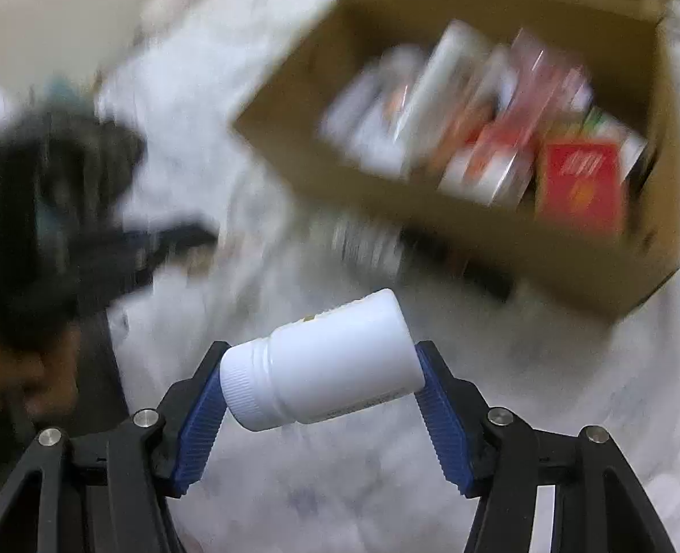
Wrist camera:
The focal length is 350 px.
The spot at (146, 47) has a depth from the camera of 95.0 cm.
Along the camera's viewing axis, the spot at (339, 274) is 26.0 cm out.
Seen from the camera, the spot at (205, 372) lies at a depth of 9.6 cm.
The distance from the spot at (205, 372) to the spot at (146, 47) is 139.0 cm.
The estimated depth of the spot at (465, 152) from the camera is 20.3 cm.
